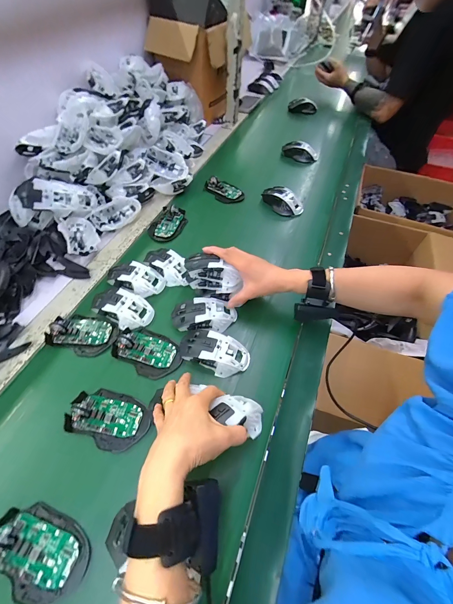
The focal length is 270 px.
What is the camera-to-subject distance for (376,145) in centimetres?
111.6

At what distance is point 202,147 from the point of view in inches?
34.78

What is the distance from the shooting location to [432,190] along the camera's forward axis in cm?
111.5

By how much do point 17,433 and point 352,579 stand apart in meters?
0.429

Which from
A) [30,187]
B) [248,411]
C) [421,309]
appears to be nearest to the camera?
[248,411]

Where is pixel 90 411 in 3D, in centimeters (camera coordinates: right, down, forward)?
(-19.2, 15.3, 38.6)

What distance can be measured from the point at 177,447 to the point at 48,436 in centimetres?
24.6

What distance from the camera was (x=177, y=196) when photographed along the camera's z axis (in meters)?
0.754

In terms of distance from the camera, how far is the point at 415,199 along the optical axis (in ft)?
3.682

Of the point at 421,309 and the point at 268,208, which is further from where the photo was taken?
the point at 268,208

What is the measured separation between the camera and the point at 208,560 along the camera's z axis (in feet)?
0.838

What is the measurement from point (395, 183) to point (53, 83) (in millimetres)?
1230

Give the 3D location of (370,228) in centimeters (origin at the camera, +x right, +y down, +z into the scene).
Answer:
(49.2, -25.2, 93.3)

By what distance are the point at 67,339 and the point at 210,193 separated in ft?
1.693

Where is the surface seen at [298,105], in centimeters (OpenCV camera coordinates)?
(27.5, -75.3, 105.0)

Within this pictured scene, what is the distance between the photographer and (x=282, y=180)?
36.29 inches

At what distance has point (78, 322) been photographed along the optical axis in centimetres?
48.9

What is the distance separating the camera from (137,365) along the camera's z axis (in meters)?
0.452

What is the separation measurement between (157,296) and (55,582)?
400mm

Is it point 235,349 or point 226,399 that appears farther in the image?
point 235,349

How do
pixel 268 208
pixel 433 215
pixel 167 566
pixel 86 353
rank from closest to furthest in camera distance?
1. pixel 167 566
2. pixel 86 353
3. pixel 268 208
4. pixel 433 215

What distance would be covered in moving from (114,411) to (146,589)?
23.3cm

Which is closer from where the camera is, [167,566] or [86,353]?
[167,566]
